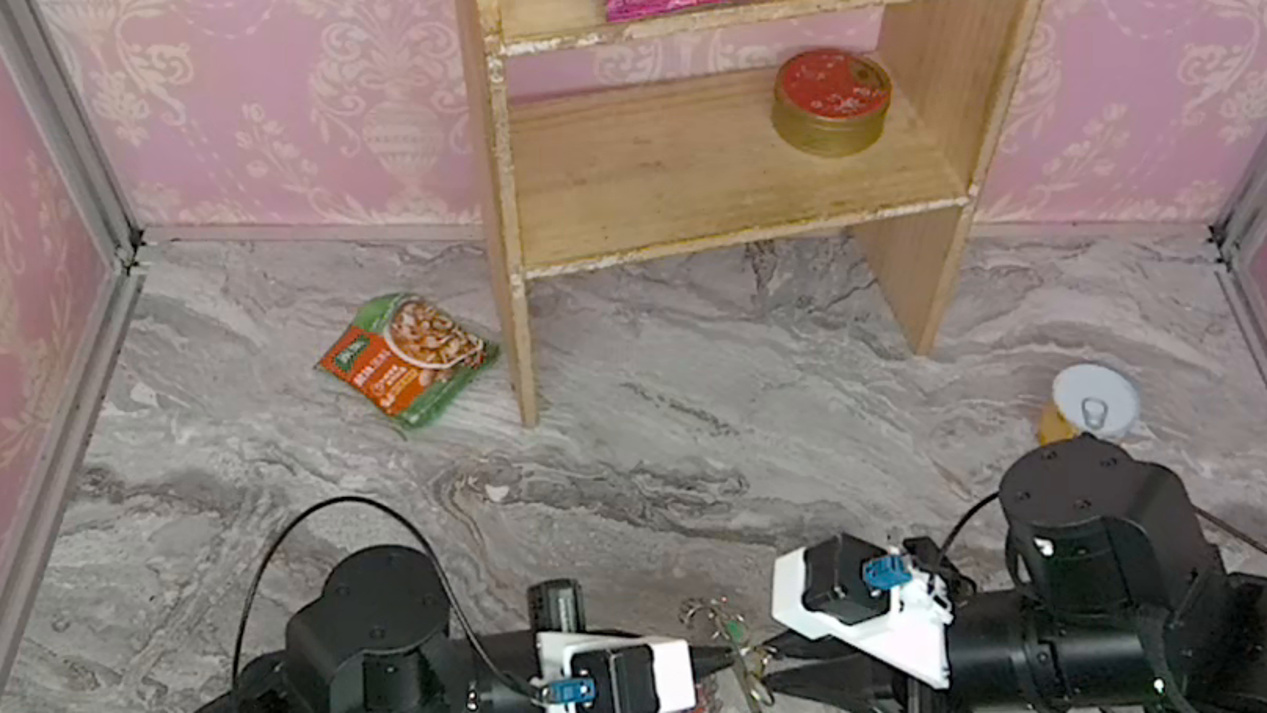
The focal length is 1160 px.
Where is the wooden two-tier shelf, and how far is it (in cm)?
(631, 179), 98.5 cm
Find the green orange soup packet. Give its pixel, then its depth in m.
(406, 358), 1.111 m
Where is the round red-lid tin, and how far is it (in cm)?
(825, 102), 98.6 cm
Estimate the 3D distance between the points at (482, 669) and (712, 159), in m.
0.596
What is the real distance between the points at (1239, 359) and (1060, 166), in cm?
26.0
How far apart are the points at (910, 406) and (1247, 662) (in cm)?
63.3
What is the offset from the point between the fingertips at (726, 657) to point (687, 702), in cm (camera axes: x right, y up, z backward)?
-2.7, 0.9, 10.7
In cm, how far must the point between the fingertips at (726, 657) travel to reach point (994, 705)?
14.3
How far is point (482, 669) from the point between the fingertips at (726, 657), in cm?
16.9
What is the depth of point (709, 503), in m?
1.025
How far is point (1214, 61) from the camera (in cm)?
111.3
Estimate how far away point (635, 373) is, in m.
1.119
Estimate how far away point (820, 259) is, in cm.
122.0
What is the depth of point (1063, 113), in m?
1.158
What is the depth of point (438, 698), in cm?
56.0
